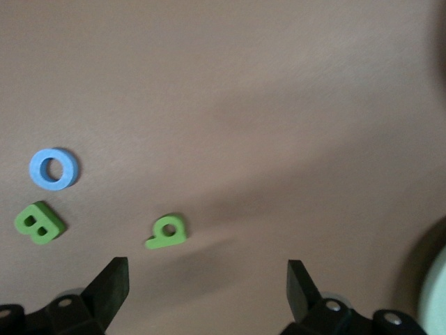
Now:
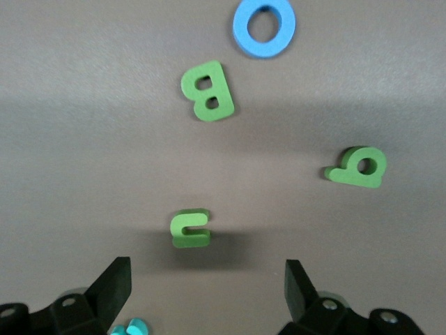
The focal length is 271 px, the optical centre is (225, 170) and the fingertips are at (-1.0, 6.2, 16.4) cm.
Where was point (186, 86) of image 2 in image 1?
[19, 227]
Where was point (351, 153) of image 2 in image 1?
[154, 225]
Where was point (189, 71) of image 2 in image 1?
[17, 217]
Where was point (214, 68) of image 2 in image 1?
[32, 209]
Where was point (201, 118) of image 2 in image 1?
[39, 244]
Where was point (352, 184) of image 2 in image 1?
[166, 246]
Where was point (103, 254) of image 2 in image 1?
out of view
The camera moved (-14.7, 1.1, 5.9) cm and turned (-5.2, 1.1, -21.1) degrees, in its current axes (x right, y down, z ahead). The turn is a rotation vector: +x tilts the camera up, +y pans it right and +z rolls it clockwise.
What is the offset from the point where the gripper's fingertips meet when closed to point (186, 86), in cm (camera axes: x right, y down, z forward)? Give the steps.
Same point in image 1: (19, 227)
Lens distortion: small
With the camera's turn undone = (19, 227) rotated by (5.2, -1.1, 21.1) degrees = (9, 124)
Shift in x = 9 - 186 = -177 px
Pixels from centre = 9 - 225 = -216 px
Depth = (focal length * move right - pixels from centre * move ahead) / shift = (271 * (-14.7) - (-216) * 5.9) / (-177) = (-3983.7 - (-1274.4)) / (-177) = -2709.3 / (-177) = 15.3 cm
Right of the camera = (x - centre x) * depth / focal length = (186 - 225) * 15.3 / 271 = -2.2 cm
Down from the camera = (y - centre y) * depth / focal length = (86 - 170) * 15.3 / 271 = -4.7 cm
Offset = (right, down, depth) - fingertips = (-2.2, -4.7, 15.3) - (-1.0, 6.2, 16.4) = (-1.2, -10.9, -1.1) cm
Would closing now pinch that exact spot? no
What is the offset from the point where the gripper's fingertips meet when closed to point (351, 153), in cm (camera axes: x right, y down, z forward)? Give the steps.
Same point in image 1: (154, 225)
Lens distortion: small
With the camera's turn undone = (154, 225) rotated by (5.2, -1.1, 21.1) degrees = (139, 171)
Shift in x = 139 - 351 = -212 px
Pixels from centre = 139 - 225 = -86 px
Depth = (focal length * move right - pixels from centre * move ahead) / shift = (271 * (-14.7) - (-86) * 5.9) / (-212) = (-3983.7 - (-507.4)) / (-212) = -3476.3 / (-212) = 16.4 cm
Right of the camera = (x - centre x) * depth / focal length = (351 - 225) * 16.4 / 271 = 7.6 cm
Down from the camera = (y - centre y) * depth / focal length = (153 - 170) * 16.4 / 271 = -1.0 cm
Offset = (right, down, depth) - fingertips = (7.6, -1.0, 16.4) - (-1.0, 6.2, 16.4) = (8.6, -7.2, 0.0) cm
Would closing now pinch that exact spot? no
